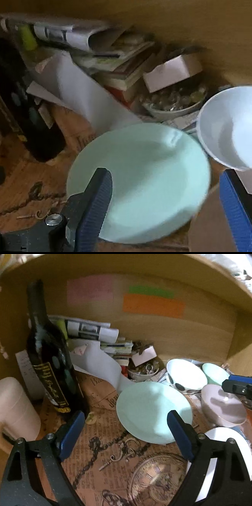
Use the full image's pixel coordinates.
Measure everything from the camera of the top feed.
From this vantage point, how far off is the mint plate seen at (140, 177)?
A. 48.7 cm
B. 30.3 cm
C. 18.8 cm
B.
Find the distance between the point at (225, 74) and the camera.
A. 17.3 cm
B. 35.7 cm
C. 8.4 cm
B.
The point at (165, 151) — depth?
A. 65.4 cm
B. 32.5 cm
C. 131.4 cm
B.
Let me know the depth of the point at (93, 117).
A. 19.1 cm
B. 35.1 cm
B.
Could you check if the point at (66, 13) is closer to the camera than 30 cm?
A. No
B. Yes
A.
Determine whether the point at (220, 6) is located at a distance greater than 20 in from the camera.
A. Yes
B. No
B.
